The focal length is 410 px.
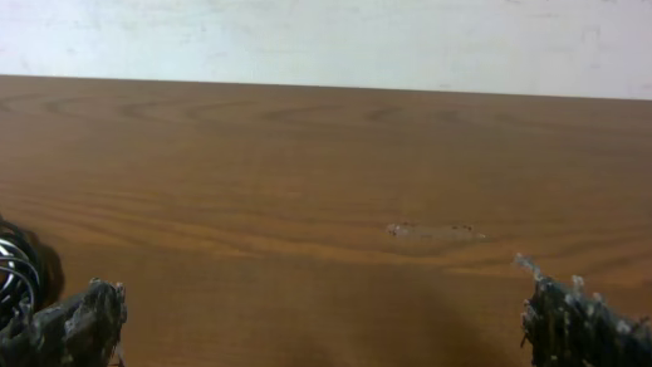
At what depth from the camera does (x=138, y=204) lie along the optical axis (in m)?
0.378

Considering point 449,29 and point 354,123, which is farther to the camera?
point 449,29

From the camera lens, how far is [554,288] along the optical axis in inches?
3.42

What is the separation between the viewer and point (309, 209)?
1.223ft

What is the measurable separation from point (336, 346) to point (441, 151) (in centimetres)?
26.9

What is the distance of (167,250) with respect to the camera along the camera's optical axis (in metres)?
0.329

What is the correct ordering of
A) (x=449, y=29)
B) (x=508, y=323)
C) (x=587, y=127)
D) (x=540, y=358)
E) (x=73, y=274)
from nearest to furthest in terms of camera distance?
1. (x=540, y=358)
2. (x=508, y=323)
3. (x=73, y=274)
4. (x=587, y=127)
5. (x=449, y=29)

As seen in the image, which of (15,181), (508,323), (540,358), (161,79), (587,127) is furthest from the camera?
(161,79)

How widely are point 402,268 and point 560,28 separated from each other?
0.424 metres

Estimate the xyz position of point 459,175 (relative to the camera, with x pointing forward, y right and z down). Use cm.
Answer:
(41.8, 13.5, -0.9)

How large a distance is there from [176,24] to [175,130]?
184mm

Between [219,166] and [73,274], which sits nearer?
[73,274]

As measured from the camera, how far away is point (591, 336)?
74 mm

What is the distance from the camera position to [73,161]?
43.6cm

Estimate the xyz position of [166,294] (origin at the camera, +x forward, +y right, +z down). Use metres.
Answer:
(0.293, -0.116, 0.080)

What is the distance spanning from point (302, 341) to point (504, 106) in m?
0.438

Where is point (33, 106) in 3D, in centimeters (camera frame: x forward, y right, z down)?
(54.9, -40.7, -10.7)

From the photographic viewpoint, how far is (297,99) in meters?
0.567

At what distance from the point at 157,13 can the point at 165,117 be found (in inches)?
6.52

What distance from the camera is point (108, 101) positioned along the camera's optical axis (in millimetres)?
565

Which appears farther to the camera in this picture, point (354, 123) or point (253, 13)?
point (253, 13)

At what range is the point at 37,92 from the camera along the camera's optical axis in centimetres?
58.9

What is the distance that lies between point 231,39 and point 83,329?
56.0 cm
